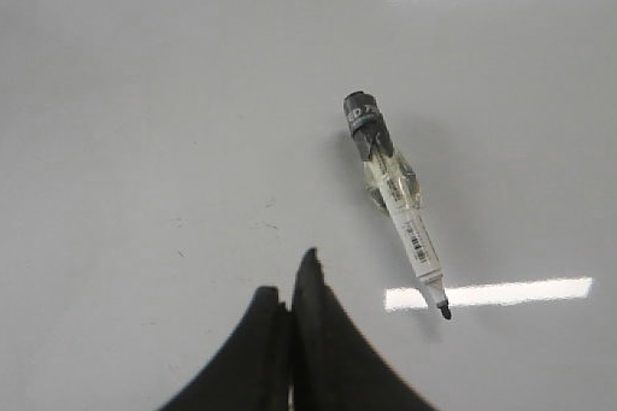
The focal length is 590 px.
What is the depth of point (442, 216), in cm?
34.9
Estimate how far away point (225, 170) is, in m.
0.367
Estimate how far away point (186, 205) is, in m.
0.363
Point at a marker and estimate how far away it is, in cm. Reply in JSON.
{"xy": [389, 177], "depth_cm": 33.0}
